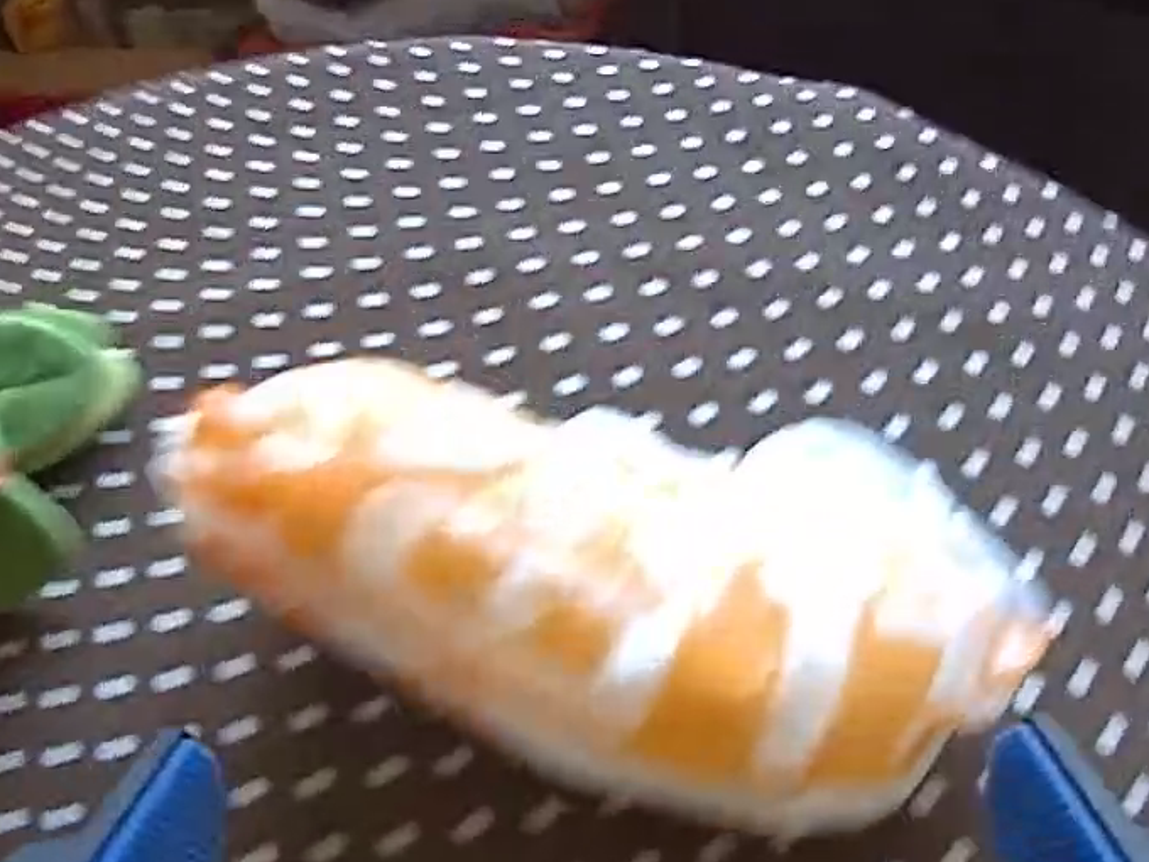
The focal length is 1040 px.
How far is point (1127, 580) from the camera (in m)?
0.179
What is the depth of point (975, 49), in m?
0.555
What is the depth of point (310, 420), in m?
0.138
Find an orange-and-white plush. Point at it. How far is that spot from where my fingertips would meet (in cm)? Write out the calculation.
Where the fingertips would meet: pixel (603, 743), depth ≈ 12.9 cm
Orange-and-white plush: pixel (609, 592), depth ≈ 13.7 cm
Ahead = object depth − fingertip depth = 13.7 − 12.9 = 0.8 cm
Right of the fingertips ≈ 0.1 cm
Down from the fingertips ≈ -1.9 cm
Distance = √(ahead² + right² + down²) = √(0.8² + 0.1² + (-1.9)²) = 2.1 cm
